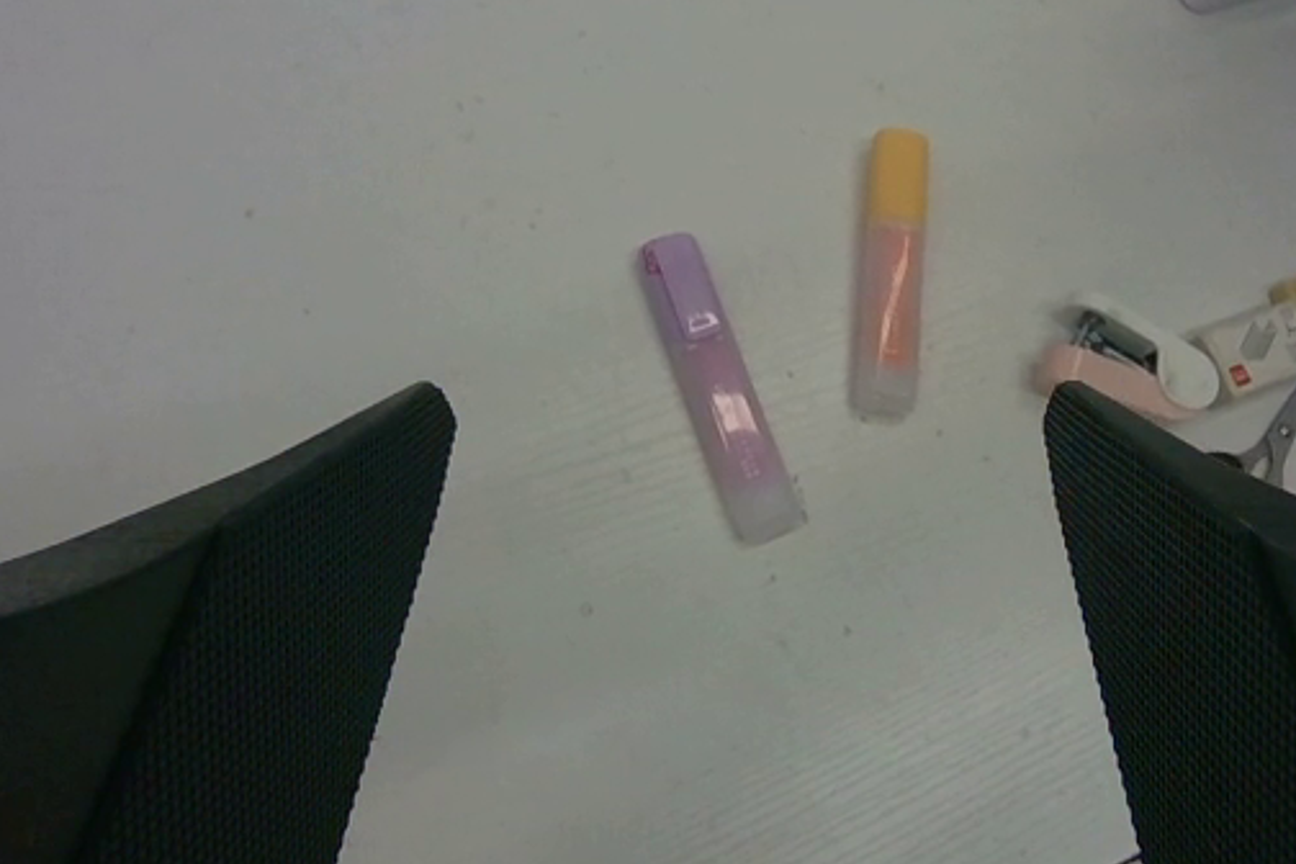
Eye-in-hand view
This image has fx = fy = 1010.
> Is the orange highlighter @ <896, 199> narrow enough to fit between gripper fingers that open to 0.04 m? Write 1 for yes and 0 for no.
1
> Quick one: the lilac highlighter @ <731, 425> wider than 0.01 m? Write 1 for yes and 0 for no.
1
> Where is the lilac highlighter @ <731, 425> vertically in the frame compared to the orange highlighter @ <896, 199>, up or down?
down
